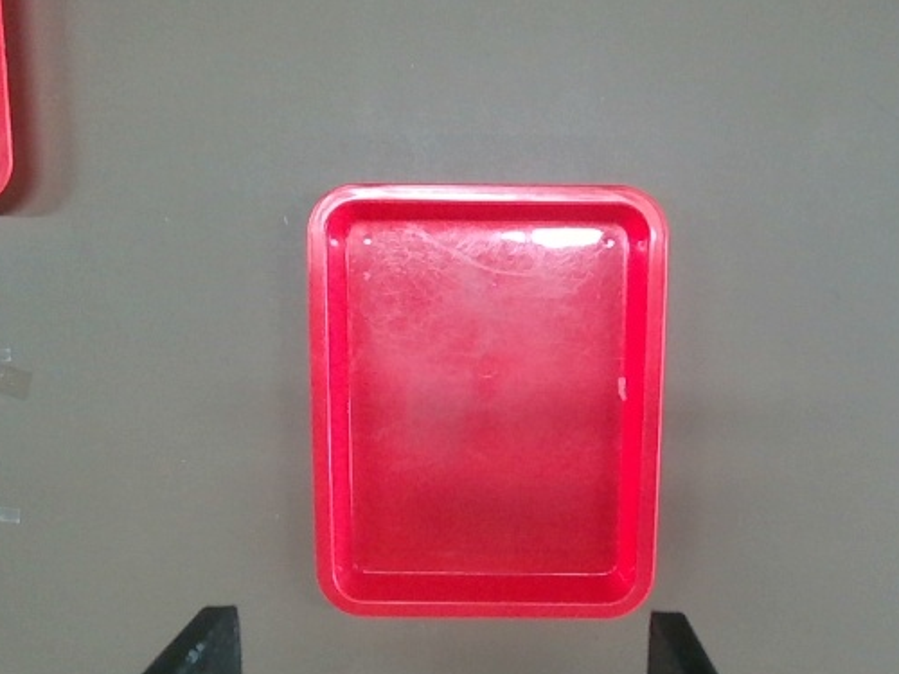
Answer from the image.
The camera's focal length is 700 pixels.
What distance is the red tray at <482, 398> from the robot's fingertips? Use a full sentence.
The separation between the fingertips and the red tray at <482, 398> measures 39.2 cm.
